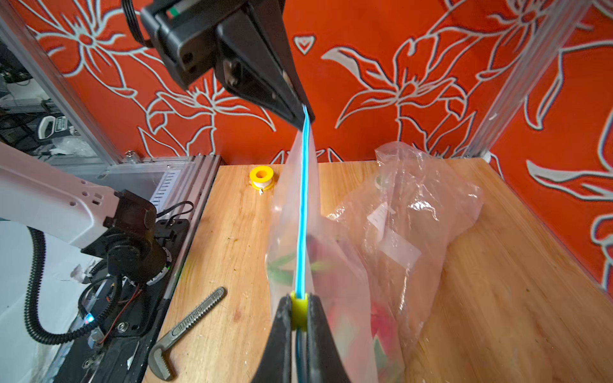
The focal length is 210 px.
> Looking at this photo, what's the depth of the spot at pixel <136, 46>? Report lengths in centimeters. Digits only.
44.2
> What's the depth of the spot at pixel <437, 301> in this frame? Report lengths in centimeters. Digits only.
34.9
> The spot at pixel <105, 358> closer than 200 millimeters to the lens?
no
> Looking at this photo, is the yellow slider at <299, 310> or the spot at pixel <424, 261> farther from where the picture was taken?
spot at pixel <424, 261>
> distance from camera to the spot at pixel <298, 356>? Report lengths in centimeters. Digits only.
7.1
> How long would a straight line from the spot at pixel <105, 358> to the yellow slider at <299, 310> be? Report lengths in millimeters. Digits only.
405
